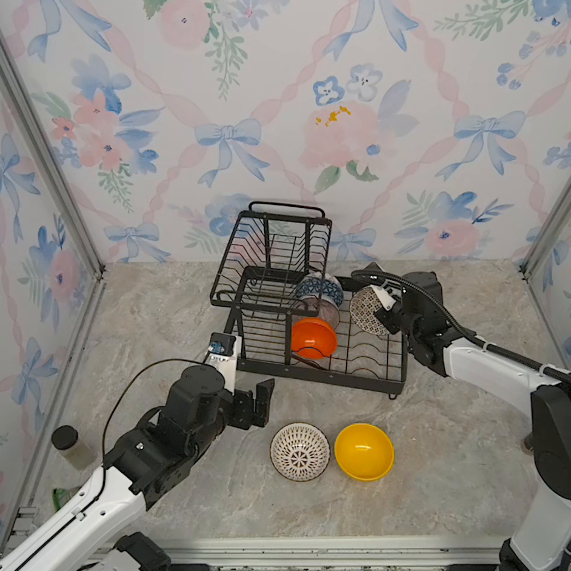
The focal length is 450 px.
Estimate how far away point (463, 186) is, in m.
1.081
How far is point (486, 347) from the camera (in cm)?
63.3
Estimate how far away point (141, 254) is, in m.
1.238
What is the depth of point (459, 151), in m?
1.012
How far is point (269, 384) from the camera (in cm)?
70.4
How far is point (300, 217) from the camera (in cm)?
99.0
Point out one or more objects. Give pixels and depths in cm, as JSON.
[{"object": "white lattice pattern bowl", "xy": [299, 448], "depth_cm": 89.6}, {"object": "blue triangle pattern bowl", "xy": [322, 284], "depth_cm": 111.2}, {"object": "small dark spice jar", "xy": [64, 437], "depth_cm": 82.3}, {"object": "yellow plastic bowl", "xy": [364, 452], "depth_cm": 86.9}]
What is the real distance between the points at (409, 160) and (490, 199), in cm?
24.8
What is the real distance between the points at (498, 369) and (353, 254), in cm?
70.1
